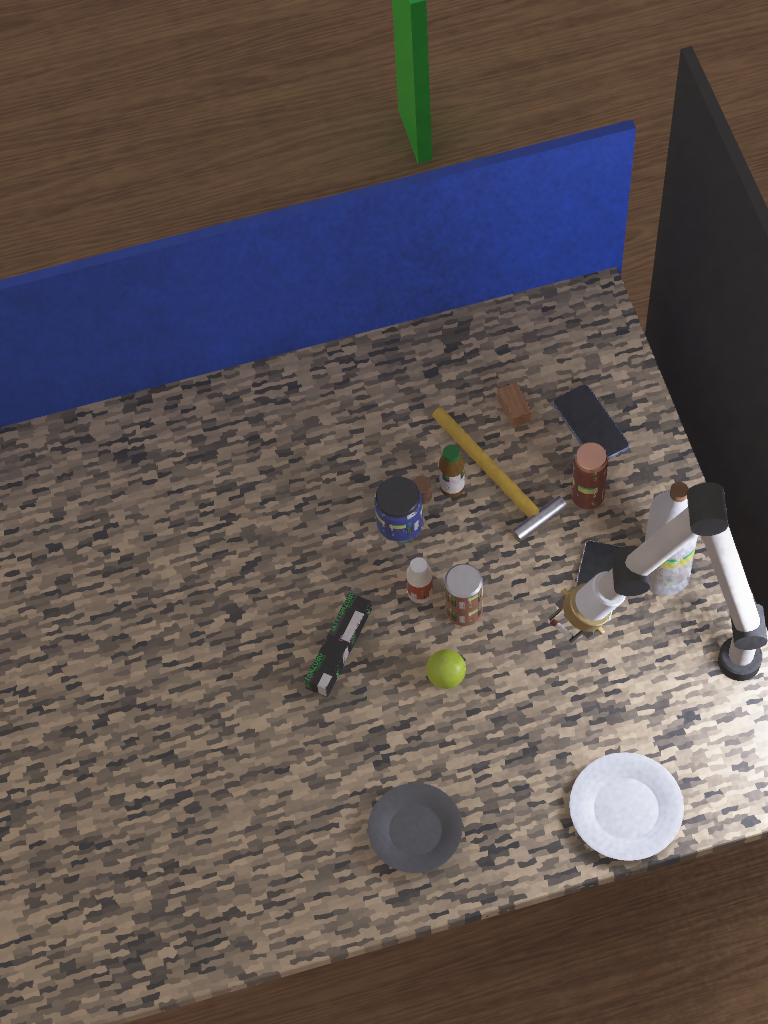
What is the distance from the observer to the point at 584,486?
3590mm

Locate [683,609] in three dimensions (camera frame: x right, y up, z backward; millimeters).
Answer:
(530, -172, -3565)

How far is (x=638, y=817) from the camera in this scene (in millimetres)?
3382

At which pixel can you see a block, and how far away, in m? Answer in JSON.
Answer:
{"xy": [514, 404], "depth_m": 3.738}

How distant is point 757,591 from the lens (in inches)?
152.34

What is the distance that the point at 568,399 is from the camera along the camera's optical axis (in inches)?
148.46

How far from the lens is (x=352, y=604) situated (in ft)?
11.667

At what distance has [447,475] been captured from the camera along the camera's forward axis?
11.886 ft

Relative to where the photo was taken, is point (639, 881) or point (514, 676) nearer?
point (514, 676)

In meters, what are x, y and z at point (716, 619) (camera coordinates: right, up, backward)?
(0.586, -0.189, -3.553)

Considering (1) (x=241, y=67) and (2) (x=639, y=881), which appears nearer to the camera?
(2) (x=639, y=881)

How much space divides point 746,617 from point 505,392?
0.702 meters

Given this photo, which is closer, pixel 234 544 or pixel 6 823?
pixel 6 823

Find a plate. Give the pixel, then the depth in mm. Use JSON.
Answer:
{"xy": [415, 828], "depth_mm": 3391}

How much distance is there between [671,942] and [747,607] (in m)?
1.202

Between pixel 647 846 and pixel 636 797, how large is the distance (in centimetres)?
9.0

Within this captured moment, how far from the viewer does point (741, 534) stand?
3874mm

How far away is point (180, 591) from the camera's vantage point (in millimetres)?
3626

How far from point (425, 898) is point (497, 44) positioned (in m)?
2.801
